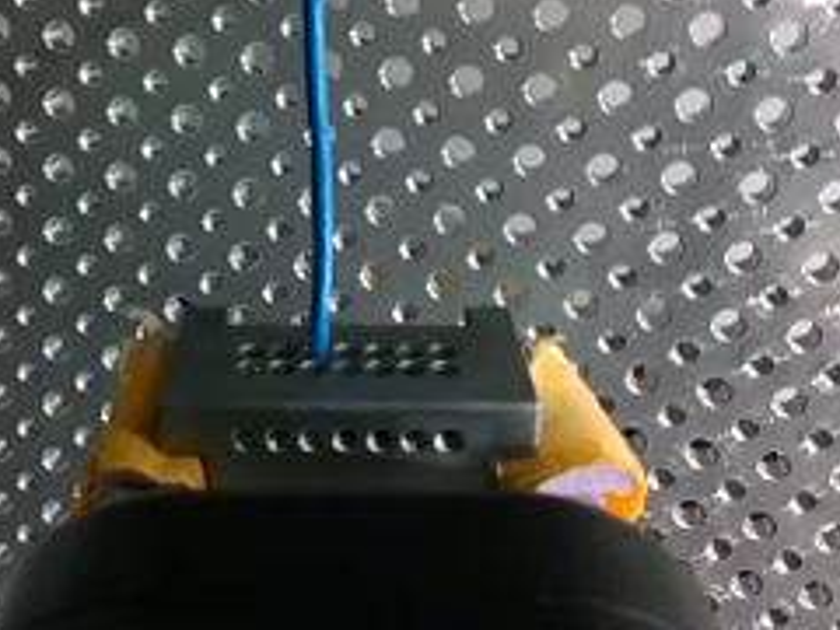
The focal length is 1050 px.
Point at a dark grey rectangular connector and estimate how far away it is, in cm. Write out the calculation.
Location: (400, 414)
Edges: (162, 399), (533, 399)
Apparent size = 533 - 162 = 371 px
Actual size: about 4.4 cm
Distance from the camera = focal length * actual size / apparent size = 1050 * 4.4 / 371 = 12.5 cm
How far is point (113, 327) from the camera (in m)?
0.33
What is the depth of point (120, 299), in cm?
33.2
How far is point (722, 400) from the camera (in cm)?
30.4
